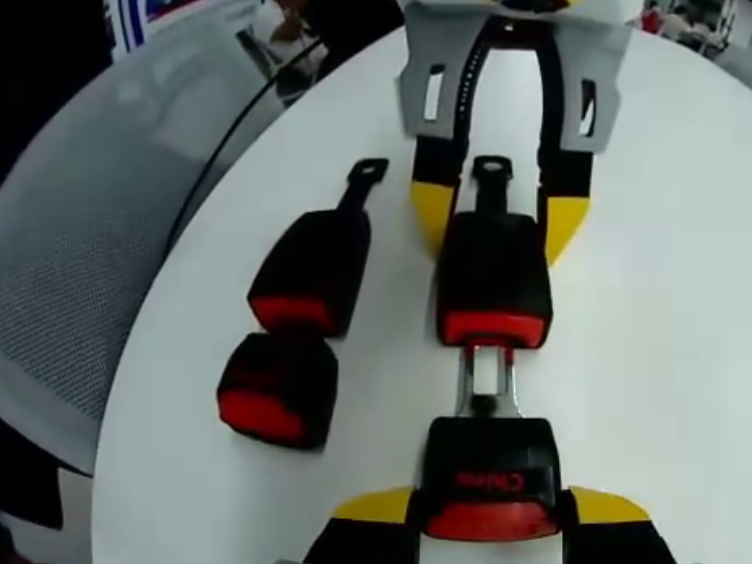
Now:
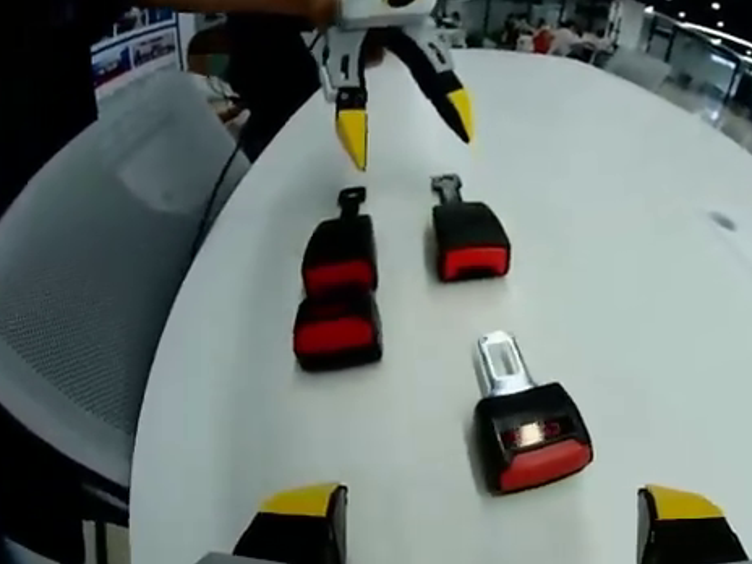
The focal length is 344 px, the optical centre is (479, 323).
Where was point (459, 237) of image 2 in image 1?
[473, 288]
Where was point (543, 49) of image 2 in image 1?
[652, 29]
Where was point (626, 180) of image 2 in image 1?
[735, 209]
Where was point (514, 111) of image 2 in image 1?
hidden
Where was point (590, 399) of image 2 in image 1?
out of view
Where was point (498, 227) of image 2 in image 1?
[540, 275]
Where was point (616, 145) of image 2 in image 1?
[727, 155]
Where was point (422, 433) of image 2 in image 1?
hidden
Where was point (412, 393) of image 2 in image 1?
hidden
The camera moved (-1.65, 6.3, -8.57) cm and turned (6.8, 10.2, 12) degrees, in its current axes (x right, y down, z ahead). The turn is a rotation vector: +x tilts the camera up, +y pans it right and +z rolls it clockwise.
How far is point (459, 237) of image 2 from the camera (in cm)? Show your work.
In image 1: (473, 288)
Lens distortion: small
Without the rotation = (473, 288) rotated by (-6.8, -10.2, -12) degrees = (408, 337)
Parallax in y = 337 − 237 = 100 px
Pixels from centre = 337 − 323 = 14 px
Depth = (focal length × move down − pixels from centre × move ahead) ÷ parallax = (344 × 6.3 − 14 × (-8.57)) ÷ 100 = (2167.2 − (-119.98)) ÷ 100 = 2287.18 ÷ 100 = 22.9 cm
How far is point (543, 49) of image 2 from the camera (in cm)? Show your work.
In image 1: (652, 29)
Lens distortion: too large to triangulate
Depth by eye ≈ 413.5 cm
